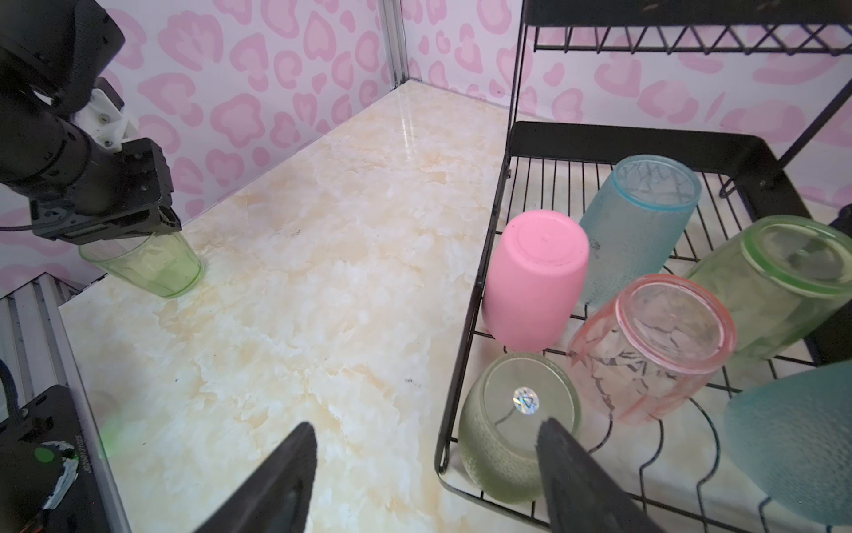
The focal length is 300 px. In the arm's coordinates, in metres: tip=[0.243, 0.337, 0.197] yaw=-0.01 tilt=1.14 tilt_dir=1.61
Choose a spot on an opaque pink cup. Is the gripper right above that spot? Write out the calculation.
Opaque pink cup: at (539, 260)
Where the gripper would land: (450, 491)
Error right in the image ~ 0.072 m
Error up in the image ~ 0.112 m
Image right, in the arm's axes = (cos(yaw), sin(yaw)) = (cos(-0.01), sin(-0.01)) = (1.000, -0.010)
Image up, in the arm's axes = (-sin(yaw), cos(yaw)) = (0.010, 1.000)
Move = error right * image right + error up * image up = 0.072 * (1.000, -0.010) + 0.112 * (0.010, 1.000) = (0.073, 0.111) m
Target = tip + move = (0.243, 0.337) + (0.073, 0.111) = (0.316, 0.448) m
Length of the move = sqrt(0.073**2 + 0.111**2) = 0.133 m
Lined up (within 0.02 m)? 0.133 >= 0.02, so no
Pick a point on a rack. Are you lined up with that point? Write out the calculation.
Rack: at (560, 160)
Where the gripper would land: (450, 491)
Error right in the image ~ 0.176 m
Error up in the image ~ 0.359 m
Image right, in the arm's axes = (cos(yaw), sin(yaw)) = (cos(-0.01), sin(-0.01)) = (1.000, -0.010)
Image up, in the arm's axes = (-sin(yaw), cos(yaw)) = (0.010, 1.000)
Move = error right * image right + error up * image up = 0.176 * (1.000, -0.010) + 0.359 * (0.010, 1.000) = (0.180, 0.357) m
Target = tip + move = (0.243, 0.337) + (0.180, 0.357) = (0.423, 0.694) m
Length of the move = sqrt(0.180**2 + 0.357**2) = 0.400 m
Lined up (within 0.02 m)? 0.400 >= 0.02, so no
